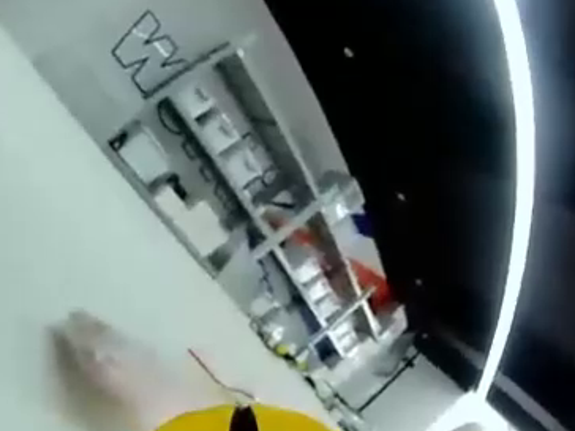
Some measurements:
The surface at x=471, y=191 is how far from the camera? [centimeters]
About 290.4 cm.
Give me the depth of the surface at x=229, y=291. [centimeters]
About 203.9 cm.
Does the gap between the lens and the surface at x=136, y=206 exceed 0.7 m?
Yes.
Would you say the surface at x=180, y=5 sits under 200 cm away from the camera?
No.
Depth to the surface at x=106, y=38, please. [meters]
About 2.141 m.
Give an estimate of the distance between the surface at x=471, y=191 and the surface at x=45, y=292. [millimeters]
About 3373 mm.
